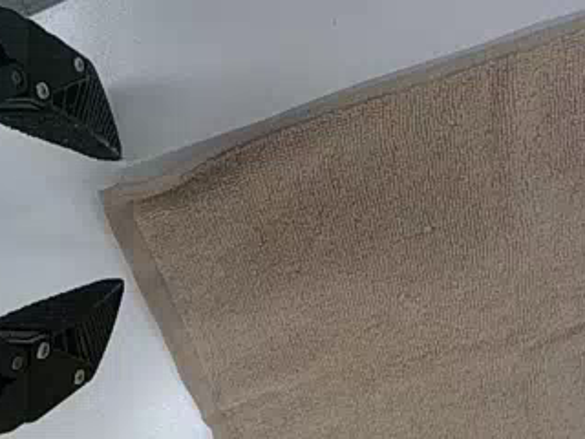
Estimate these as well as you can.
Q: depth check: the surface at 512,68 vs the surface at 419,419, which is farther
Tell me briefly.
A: Looks like the surface at 419,419.
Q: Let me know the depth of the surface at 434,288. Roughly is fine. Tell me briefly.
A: Approximately 24 centimeters.
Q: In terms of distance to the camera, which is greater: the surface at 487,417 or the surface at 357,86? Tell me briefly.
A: The surface at 487,417, it's more distant.
